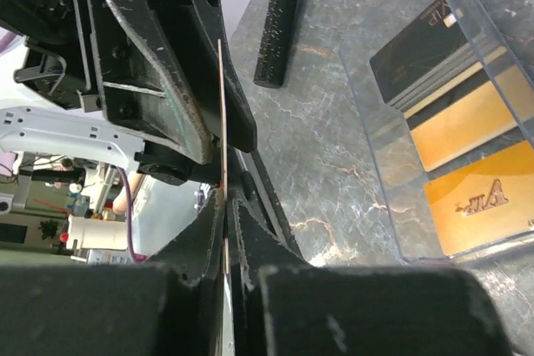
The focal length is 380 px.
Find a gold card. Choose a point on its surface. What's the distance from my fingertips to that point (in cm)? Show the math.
Where the fingertips would meet: at (227, 196), depth ≈ 14.9 cm
Gold card: at (491, 199), depth ≈ 23.8 cm
Ahead = object depth − fingertip depth = 23.8 − 14.9 = 8.9 cm
Right of the fingertips ≈ 16.9 cm
Down from the fingertips ≈ 1.3 cm
Distance = √(ahead² + right² + down²) = √(8.9² + 16.9² + 1.3²) = 19.1 cm
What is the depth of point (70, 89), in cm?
31.0
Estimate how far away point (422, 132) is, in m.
0.310
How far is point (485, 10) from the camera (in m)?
0.285
